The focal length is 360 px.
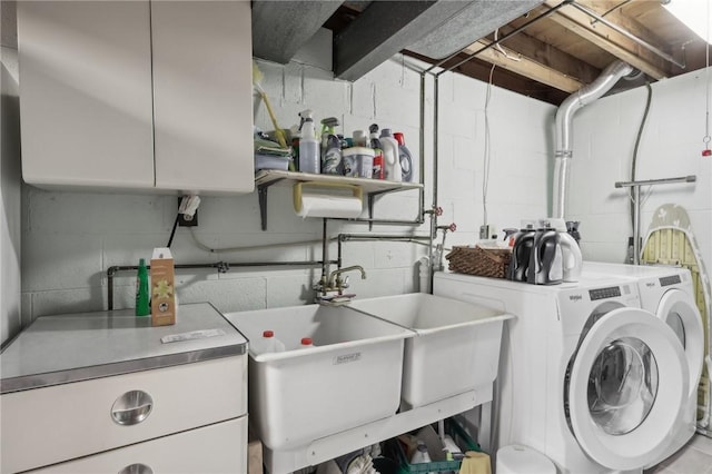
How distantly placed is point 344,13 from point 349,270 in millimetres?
1347

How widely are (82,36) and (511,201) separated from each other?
8.46ft

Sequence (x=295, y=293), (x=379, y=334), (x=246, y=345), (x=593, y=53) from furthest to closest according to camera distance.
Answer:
(x=593, y=53) > (x=295, y=293) > (x=379, y=334) > (x=246, y=345)

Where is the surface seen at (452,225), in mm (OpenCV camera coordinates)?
(591, -72, 2205)

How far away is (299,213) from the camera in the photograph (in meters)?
1.54

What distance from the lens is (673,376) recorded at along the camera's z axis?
1.74 metres

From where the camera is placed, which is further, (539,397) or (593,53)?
(593,53)

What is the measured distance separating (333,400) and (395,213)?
121 cm

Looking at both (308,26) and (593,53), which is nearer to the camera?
(308,26)

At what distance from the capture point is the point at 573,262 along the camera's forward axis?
5.41 ft

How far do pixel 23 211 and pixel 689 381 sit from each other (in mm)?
2938

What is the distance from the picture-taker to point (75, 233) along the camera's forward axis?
1343 millimetres

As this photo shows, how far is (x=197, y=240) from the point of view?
5.11 feet

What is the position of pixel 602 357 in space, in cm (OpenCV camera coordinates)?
(120, 59, 176)

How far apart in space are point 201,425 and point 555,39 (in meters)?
3.02

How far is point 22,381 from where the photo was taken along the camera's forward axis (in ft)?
2.58

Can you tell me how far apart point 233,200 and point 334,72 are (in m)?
0.87

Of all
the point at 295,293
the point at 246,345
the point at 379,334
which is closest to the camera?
the point at 246,345

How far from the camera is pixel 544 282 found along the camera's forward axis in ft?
5.31

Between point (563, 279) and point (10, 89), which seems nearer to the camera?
point (10, 89)

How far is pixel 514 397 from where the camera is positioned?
1.67 metres

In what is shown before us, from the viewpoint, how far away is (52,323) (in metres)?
1.20

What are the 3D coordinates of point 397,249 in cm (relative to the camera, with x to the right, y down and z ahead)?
(25, 8, 213)
